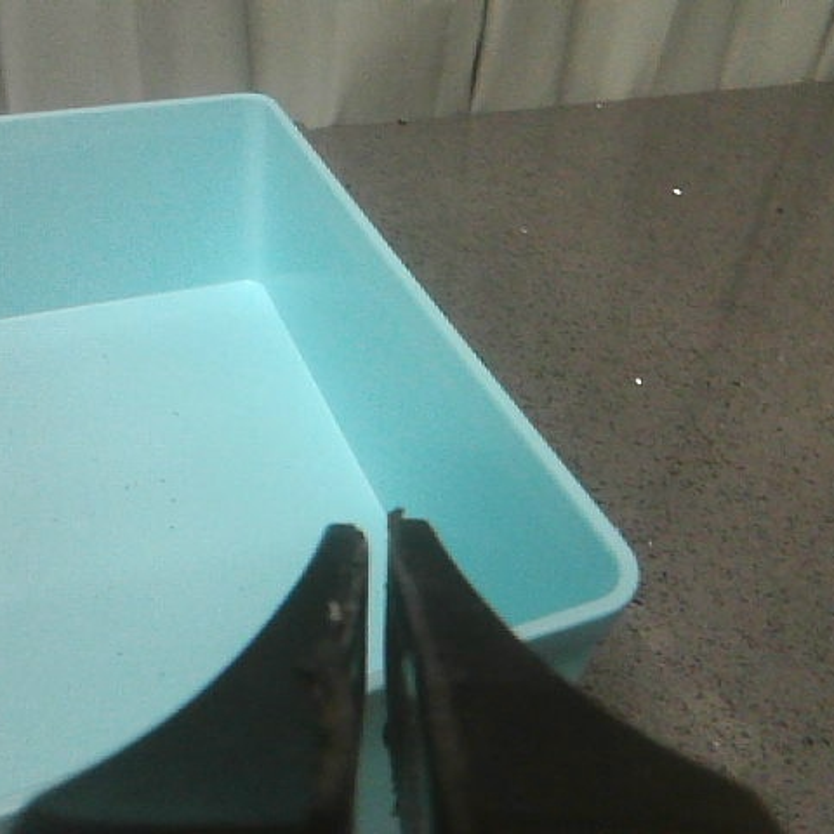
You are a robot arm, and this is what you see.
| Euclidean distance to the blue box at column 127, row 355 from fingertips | 30.9 cm |
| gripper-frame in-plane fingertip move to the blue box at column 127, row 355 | left: 11.1 cm, then down: 5.7 cm |
